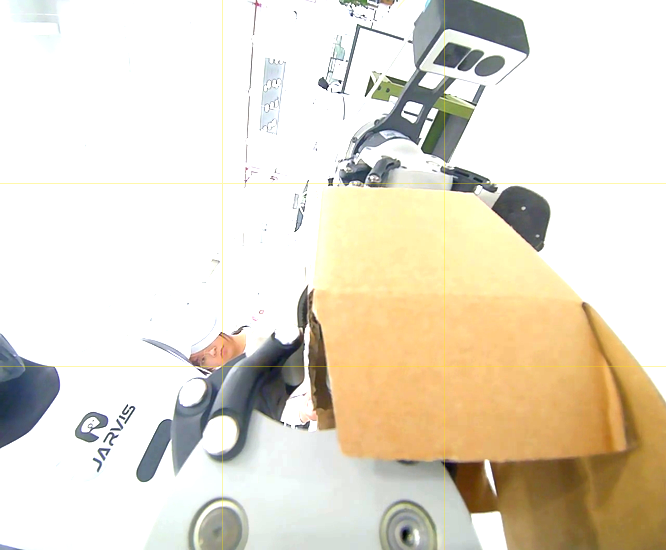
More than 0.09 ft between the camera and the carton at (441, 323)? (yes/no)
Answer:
Yes
